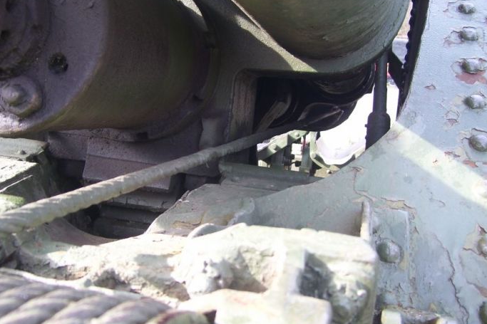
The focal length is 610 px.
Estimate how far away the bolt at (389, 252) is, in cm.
77.7
